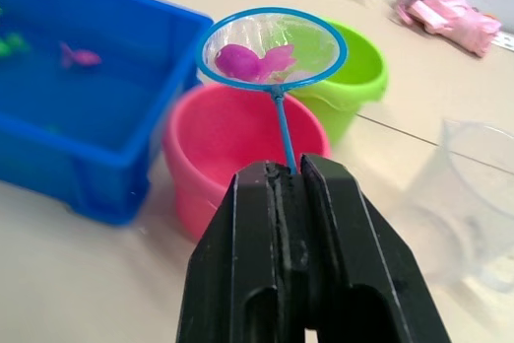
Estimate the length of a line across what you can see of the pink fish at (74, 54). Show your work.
True size ≈ 3.1 cm
Edge pixels: (62, 55), (96, 53)
Apparent size = √((96 − 62)² + (55 − 53)²) = 34 px
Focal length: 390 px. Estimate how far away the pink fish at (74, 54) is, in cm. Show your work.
Depth = focal length × true size / apparent size = 390 × 3.1 / 34 = 35.6 cm
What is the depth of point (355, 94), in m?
0.33
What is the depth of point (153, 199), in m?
0.30
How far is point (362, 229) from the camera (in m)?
0.07
